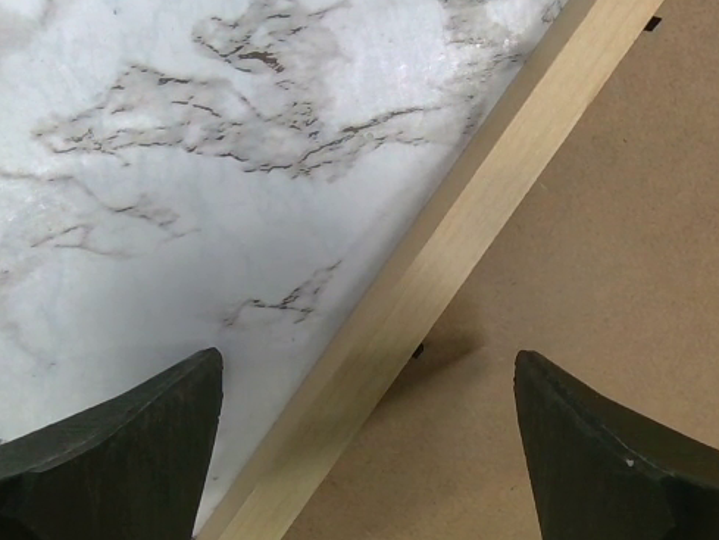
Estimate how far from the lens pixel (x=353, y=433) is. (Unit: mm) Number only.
153
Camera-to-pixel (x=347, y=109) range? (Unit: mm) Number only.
147
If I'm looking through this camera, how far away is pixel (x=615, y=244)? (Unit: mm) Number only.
166
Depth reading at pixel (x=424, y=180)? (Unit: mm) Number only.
156
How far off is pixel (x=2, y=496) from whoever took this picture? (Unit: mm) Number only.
67
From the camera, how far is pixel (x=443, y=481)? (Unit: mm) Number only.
177
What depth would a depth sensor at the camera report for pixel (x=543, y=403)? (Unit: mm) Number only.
118
